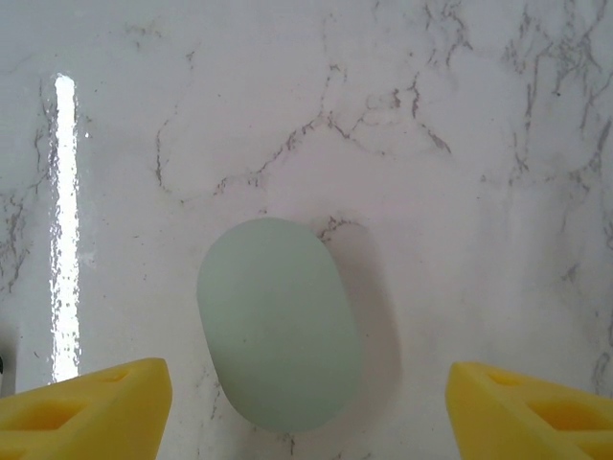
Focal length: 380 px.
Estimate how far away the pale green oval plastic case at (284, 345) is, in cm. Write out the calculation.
True size ~ 5.9 cm
Edges: (246, 221), (310, 428)
Size in pixels = sqrt((310 - 246)**2 + (428 - 221)**2) = 217 px
Depth = focal length * true size / size in pixels = 380 * 5.9 / 217 = 10.3 cm
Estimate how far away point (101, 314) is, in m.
0.12
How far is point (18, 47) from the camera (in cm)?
13.2
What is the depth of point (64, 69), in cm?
13.2
